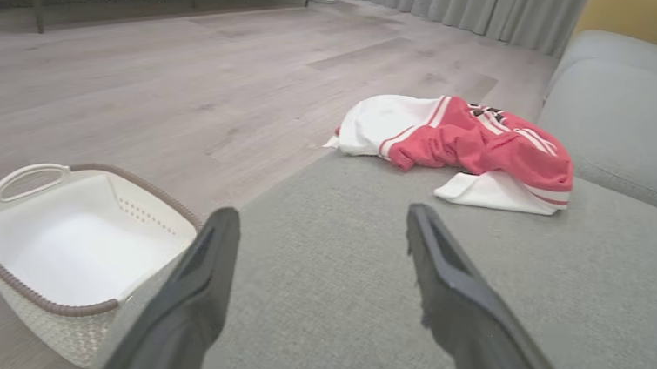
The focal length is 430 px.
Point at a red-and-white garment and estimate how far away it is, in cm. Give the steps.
Location: (442, 131)
Endpoints: (345, 118), (571, 183)
Apparent size = √((571 − 345)² + (183 − 118)²) = 235 px
Actual size ≈ 24.2 cm
Distance = focal length × actual size / apparent size = 430 × 24.2 / 235 = 44.3 cm
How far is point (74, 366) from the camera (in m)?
0.59
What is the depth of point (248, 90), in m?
1.54
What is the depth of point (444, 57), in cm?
262.6
